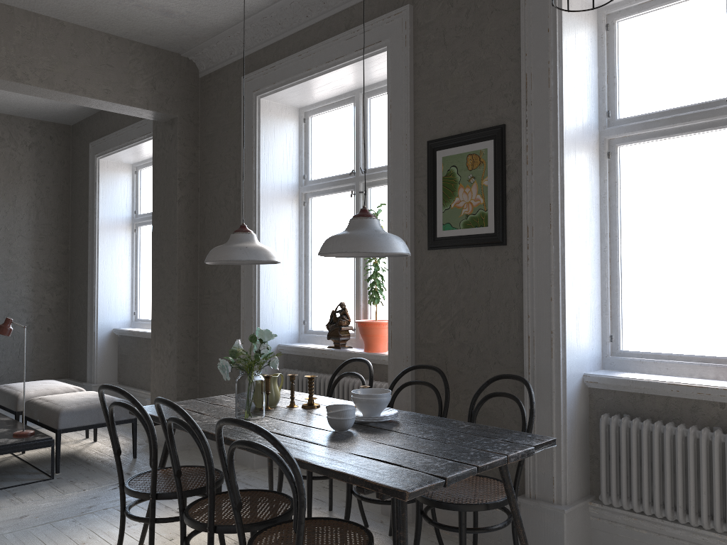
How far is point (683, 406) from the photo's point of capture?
109 inches

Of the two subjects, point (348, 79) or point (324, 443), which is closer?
point (324, 443)

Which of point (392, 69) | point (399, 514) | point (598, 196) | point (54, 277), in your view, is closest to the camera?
point (399, 514)

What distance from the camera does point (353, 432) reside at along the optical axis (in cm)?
259

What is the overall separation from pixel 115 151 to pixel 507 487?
5.72 meters

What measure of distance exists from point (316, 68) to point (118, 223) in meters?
3.87

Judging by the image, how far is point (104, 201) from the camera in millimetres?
6929

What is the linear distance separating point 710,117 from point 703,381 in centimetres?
119

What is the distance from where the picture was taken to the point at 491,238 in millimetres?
3229

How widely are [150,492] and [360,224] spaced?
149cm

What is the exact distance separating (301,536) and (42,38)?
13.8 ft

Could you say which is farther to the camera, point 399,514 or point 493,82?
point 493,82

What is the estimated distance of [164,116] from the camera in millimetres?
5258

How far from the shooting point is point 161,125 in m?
5.45

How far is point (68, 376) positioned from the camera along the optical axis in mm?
7430

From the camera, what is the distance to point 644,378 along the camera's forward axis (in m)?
2.87

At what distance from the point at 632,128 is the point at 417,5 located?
1437 mm

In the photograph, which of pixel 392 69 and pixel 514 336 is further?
pixel 392 69

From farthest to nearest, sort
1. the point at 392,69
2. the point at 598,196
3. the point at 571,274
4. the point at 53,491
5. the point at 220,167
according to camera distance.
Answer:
1. the point at 220,167
2. the point at 53,491
3. the point at 392,69
4. the point at 598,196
5. the point at 571,274

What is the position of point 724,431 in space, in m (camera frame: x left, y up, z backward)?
(-1.41, -0.67, -2.66)

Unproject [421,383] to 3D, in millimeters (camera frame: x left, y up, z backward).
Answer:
(-161, -583, -3297)

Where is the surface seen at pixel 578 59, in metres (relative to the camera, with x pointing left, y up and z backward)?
(-0.93, 1.05, -3.10)

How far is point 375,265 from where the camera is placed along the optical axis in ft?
13.6
